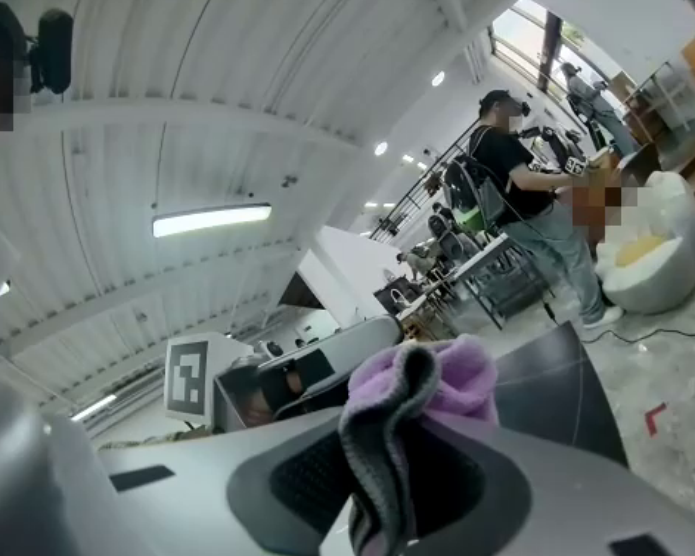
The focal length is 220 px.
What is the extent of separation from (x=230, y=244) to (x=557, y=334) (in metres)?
3.376

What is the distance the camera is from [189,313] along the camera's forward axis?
3.418 metres

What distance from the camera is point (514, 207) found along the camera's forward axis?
3.317 ft

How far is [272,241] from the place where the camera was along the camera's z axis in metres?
3.605

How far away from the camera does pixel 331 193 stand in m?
3.237

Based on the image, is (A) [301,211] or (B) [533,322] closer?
(B) [533,322]

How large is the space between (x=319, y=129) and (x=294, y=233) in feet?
6.146

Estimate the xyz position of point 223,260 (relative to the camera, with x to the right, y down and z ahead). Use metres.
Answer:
(-1.748, -0.267, 3.024)

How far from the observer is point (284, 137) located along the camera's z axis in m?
2.158

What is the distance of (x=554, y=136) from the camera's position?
5.771 feet

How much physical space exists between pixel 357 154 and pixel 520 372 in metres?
3.152

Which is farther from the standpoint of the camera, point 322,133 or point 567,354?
point 322,133

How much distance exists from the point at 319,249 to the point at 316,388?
3571mm

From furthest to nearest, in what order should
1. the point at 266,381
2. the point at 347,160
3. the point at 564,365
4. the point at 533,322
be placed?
the point at 347,160 > the point at 533,322 > the point at 564,365 > the point at 266,381

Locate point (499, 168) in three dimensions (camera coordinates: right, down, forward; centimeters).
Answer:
(78.3, -60.6, 96.8)

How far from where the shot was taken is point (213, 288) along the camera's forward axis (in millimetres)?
3422

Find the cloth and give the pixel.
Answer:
(421, 370)

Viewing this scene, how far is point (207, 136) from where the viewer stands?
162.0cm
